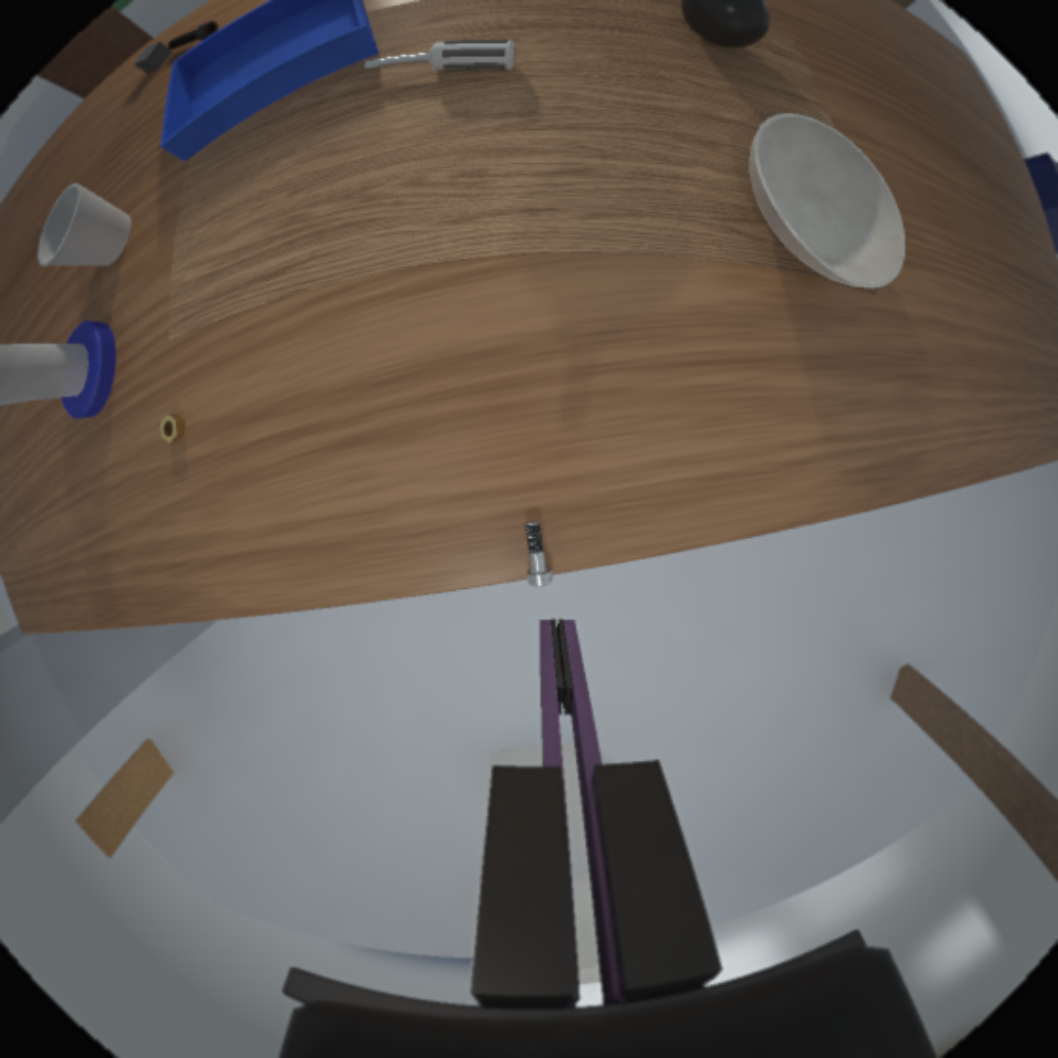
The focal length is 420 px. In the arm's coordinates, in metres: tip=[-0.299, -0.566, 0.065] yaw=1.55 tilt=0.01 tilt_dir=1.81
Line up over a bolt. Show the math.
Bolt: pixel (537, 560)
Spot straight below the gripper: (543, 542)
Offset right in the picture ≈ -0.005 m
Offset up in the picture ≈ -0.007 m
Picture right, in the arm's axes = (cos(yaw), sin(yaw)) = (cos(1.55), sin(1.55)) = (0.021, 1.000)
Picture up, in the arm's axes = (-sin(yaw), cos(yaw)) = (-1.000, 0.021)
Move = offset right × picture right + offset up × picture up = -0.005 × (0.021, 1.000) + (-0.007) × (-1.000, 0.021) = (0.007, -0.005) m
Target = tip + move = (-0.299, -0.566) + (0.007, -0.005) = (-0.292, -0.571) m
Length of the move = √(0.007² + (-0.005)²) = 0.009 m
Lined up before moving (within 0.02 m)? 0.009 < 0.02, so yes
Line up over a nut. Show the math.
Nut: pixel (169, 427)
Spot straight below the gripper: (543, 542)
Offset right in the picture ≈ -0.284 m
Offset up in the picture ≈ 0.088 m
Picture right, in the arm's axes = (cos(yaw), sin(yaw)) = (cos(1.55), sin(1.55)) = (0.021, 1.000)
Picture up, in the arm's axes = (-sin(yaw), cos(yaw)) = (-1.000, 0.021)
Move = offset right × picture right + offset up × picture up = -0.284 × (0.021, 1.000) + 0.088 × (-1.000, 0.021) = (-0.094, -0.282) m
Target = tip + move = (-0.299, -0.566) + (-0.094, -0.282) = (-0.393, -0.848) m
Length of the move = √((-0.094)² + (-0.282)²) = 0.297 m
Lined up before moving (within 0.02 m)? 0.297 ≥ 0.02, so no
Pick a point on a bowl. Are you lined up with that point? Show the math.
Bowl: pixel (826, 201)
Spot straight below the gripper: (543, 542)
Offset right in the picture ≈ 0.211 m
Offset up in the picture ≈ 0.264 m
Picture right, in the arm's axes = (cos(yaw), sin(yaw)) = (cos(1.55), sin(1.55)) = (0.021, 1.000)
Picture up, in the arm's axes = (-sin(yaw), cos(yaw)) = (-1.000, 0.021)
Move = offset right × picture right + offset up × picture up = 0.211 × (0.021, 1.000) + 0.264 × (-1.000, 0.021) = (-0.260, 0.217) m
Target = tip + move = (-0.299, -0.566) + (-0.260, 0.217) = (-0.559, -0.349) m
Length of the move = √((-0.260)² + 0.217²) = 0.339 m
Lined up (within 0.02 m)? 0.339 ≥ 0.02, so no
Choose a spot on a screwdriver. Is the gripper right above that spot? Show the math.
Screwdriver: pixel (461, 65)
Spot straight below the gripper: (543, 542)
Offset right in the picture ≈ -0.058 m
Offset up in the picture ≈ 0.339 m
Picture right, in the arm's axes = (cos(yaw), sin(yaw)) = (cos(1.55), sin(1.55)) = (0.021, 1.000)
Picture up, in the arm's axes = (-sin(yaw), cos(yaw)) = (-1.000, 0.021)
Move = offset right × picture right + offset up × picture up = -0.058 × (0.021, 1.000) + 0.339 × (-1.000, 0.021) = (-0.340, -0.051) m
Target = tip + move = (-0.299, -0.566) + (-0.340, -0.051) = (-0.639, -0.617) m
Length of the move = √((-0.340)² + (-0.051)²) = 0.344 m
Lined up (within 0.02 m)? 0.344 ≥ 0.02, so no
